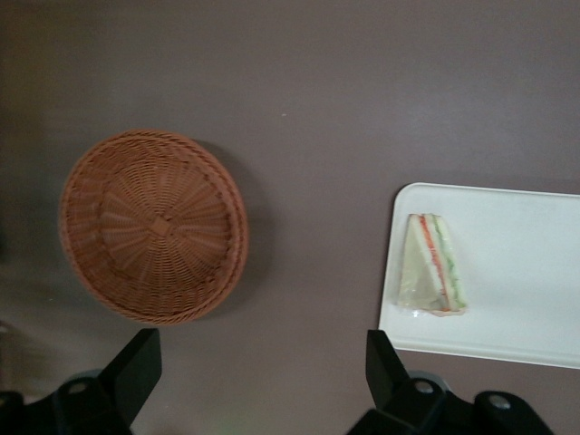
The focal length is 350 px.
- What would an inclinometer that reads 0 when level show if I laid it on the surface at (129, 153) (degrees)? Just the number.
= 50
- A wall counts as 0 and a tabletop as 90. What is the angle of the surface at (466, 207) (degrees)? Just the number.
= 90
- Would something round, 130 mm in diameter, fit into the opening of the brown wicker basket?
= Yes.
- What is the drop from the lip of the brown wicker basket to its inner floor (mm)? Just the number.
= 45
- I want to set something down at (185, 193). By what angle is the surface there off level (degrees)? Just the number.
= 2
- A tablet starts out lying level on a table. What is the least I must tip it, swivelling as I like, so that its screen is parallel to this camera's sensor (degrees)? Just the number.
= 11
